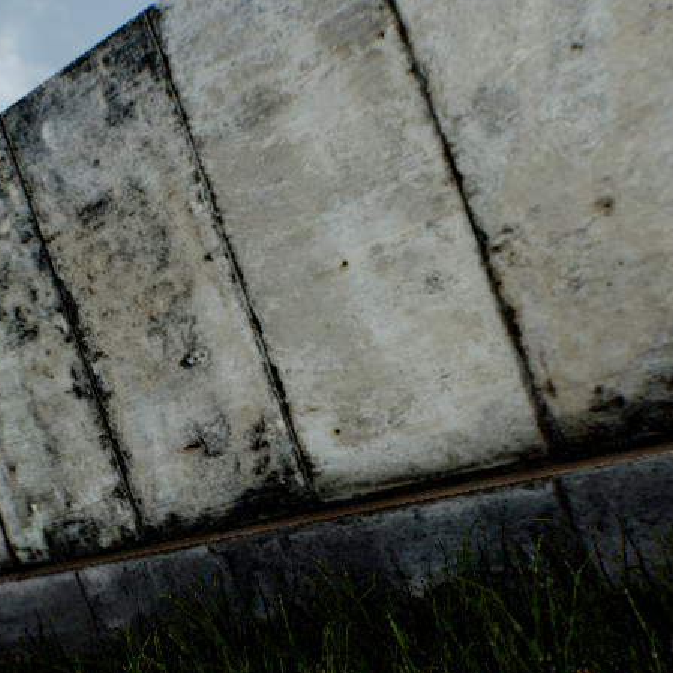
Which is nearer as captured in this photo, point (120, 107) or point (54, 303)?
point (120, 107)

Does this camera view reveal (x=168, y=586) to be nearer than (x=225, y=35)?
No

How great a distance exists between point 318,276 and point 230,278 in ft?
1.70

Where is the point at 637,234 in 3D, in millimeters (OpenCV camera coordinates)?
(1258, -431, 2162)

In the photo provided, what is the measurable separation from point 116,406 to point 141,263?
3.07 feet

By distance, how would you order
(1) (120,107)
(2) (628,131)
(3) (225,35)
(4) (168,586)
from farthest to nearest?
(4) (168,586) > (1) (120,107) > (3) (225,35) > (2) (628,131)

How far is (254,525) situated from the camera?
9.12ft

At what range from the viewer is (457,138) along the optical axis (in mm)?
2284

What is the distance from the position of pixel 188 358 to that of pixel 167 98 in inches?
58.6

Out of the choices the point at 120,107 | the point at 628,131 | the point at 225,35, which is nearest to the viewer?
the point at 628,131

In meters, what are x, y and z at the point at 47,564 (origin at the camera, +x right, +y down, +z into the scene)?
(-2.07, 1.63, 3.24)

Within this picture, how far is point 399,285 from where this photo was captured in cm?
242

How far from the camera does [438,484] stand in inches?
98.0

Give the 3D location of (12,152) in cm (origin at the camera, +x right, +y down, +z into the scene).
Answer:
(-211, -120, 292)

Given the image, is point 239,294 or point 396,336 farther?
point 239,294

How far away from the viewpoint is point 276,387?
2.65 meters

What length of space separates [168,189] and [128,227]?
13.9 inches

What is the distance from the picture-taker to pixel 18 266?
3.01m

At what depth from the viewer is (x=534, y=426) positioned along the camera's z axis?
2.35m

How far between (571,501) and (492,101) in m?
1.85

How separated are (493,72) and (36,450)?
11.6ft

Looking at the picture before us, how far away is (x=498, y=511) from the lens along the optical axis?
7.86 feet

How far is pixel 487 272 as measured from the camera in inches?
91.3
